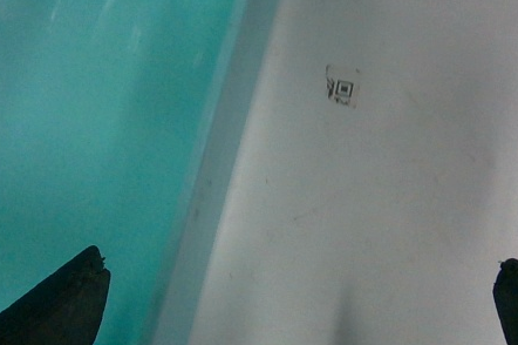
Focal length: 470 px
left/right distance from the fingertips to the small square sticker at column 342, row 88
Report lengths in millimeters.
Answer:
Right 28 millimeters.
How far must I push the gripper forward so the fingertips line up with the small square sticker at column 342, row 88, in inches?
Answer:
5.3 inches.
